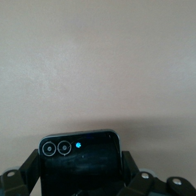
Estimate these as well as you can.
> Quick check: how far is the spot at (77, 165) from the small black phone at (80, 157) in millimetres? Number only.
8
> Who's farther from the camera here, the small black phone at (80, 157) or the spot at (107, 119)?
spot at (107, 119)
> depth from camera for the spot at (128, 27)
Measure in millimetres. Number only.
223
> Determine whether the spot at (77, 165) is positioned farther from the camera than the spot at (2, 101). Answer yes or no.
No.
